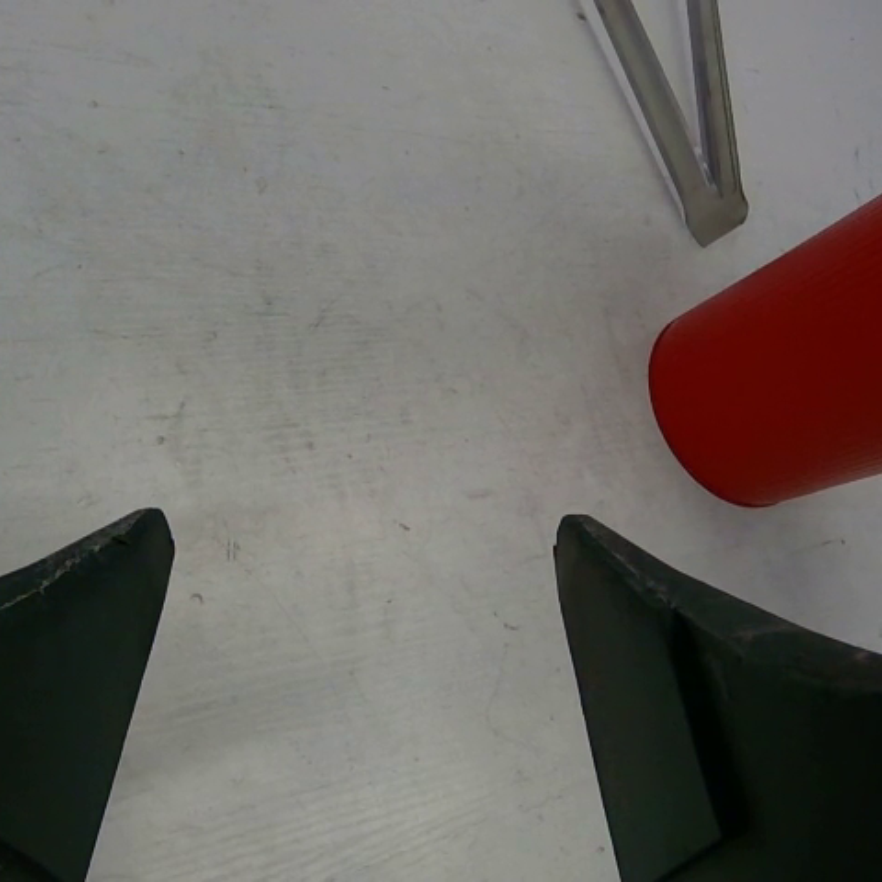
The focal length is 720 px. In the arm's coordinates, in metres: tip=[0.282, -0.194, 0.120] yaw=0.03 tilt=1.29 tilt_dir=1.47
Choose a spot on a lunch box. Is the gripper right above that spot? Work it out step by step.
Lunch box: pixel (840, 351)
Where the gripper would land: (235, 607)
Error right in the image ~ 0.195 m
Error up in the image ~ 0.092 m
Image right, in the arm's axes = (cos(yaw), sin(yaw)) = (cos(0.03), sin(0.03)) = (1.000, 0.030)
Image up, in the arm's axes = (-sin(yaw), cos(yaw)) = (-0.030, 1.000)
Move = error right * image right + error up * image up = 0.195 * (1.000, 0.030) + 0.092 * (-0.030, 1.000) = (0.192, 0.098) m
Goal = tip + move = (0.282, -0.194) + (0.192, 0.098) = (0.474, -0.096) m
Length of the move = sqrt(0.192**2 + 0.098**2) = 0.216 m
Lined up (within 0.02 m)? 0.216 >= 0.02, so no
